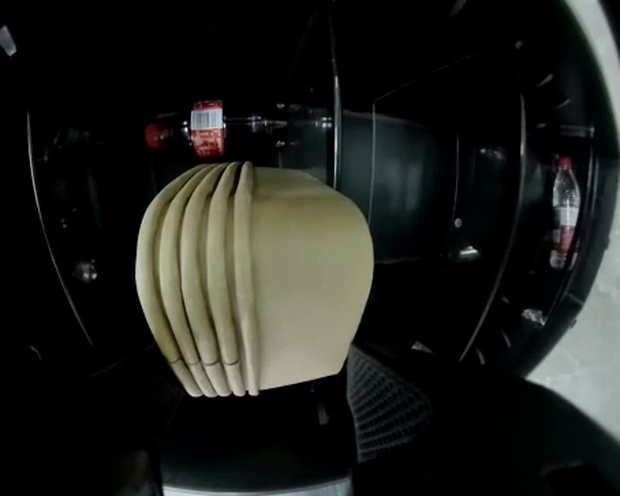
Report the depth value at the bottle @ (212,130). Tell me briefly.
Roughly 17.8 centimetres from the viewpoint.
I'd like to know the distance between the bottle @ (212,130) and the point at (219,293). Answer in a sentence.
That's roughly 19.5 centimetres.
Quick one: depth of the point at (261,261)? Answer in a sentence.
The point at (261,261) sits about 6.3 centimetres away.
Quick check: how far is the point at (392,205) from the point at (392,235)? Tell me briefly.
~6.2 centimetres
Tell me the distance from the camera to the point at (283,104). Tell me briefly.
Estimated at 20.4 centimetres.
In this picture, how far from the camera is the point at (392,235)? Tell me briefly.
42.0 centimetres from the camera.
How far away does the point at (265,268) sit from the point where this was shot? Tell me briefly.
About 6.3 centimetres.
